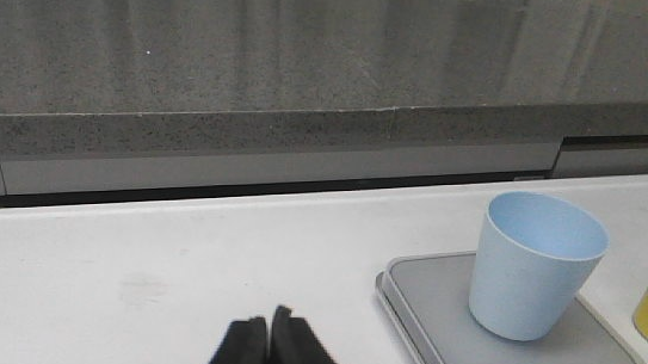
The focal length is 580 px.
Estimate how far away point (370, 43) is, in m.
0.737
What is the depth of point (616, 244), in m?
0.578
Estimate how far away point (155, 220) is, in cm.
56.1
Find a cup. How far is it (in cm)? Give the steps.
Position in the image: (535, 266)
Edges: (495, 332), (561, 199)
Span in pixels = sqrt((561 - 495)^2 + (332 - 199)^2) = 148 px
Real span: about 10.0 cm
Distance = focal length * real span / span in pixels = 580 * 10.0 / 148 = 39.2 cm
